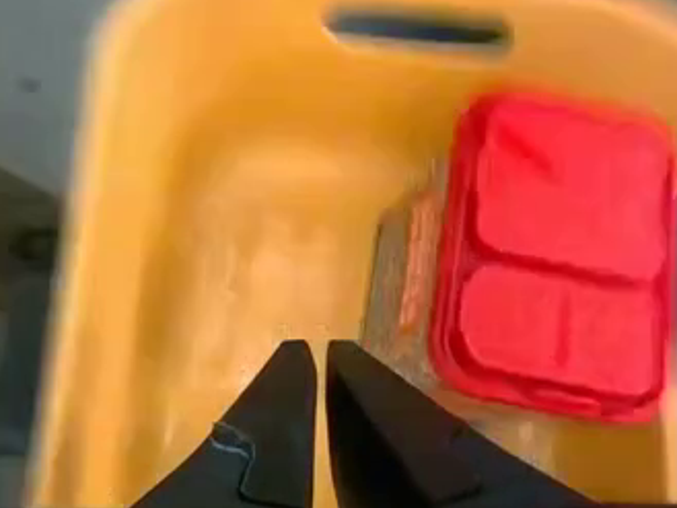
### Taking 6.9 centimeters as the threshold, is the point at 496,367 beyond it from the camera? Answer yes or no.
yes

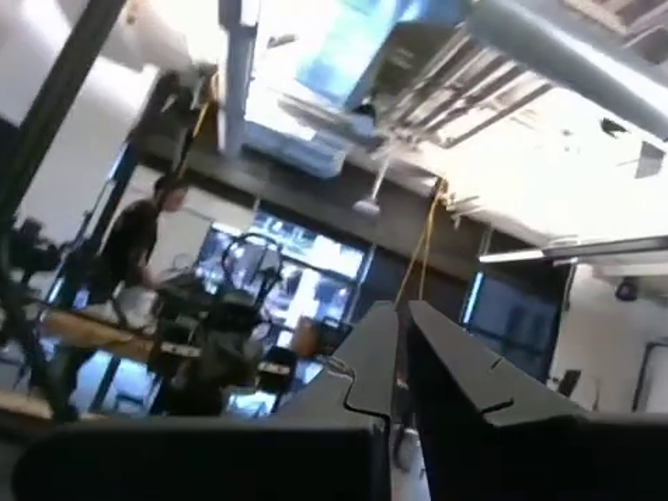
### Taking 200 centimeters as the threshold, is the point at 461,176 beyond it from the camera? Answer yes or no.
yes

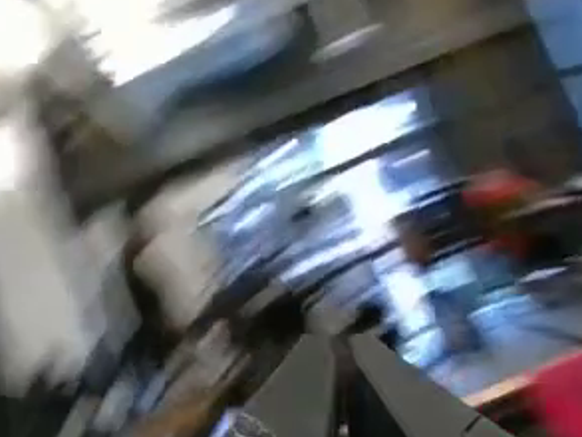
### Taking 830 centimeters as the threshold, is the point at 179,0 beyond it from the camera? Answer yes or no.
no

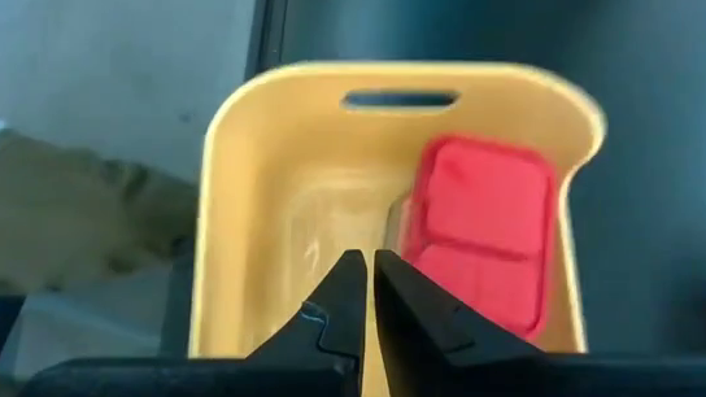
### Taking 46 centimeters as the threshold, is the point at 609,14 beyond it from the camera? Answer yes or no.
no

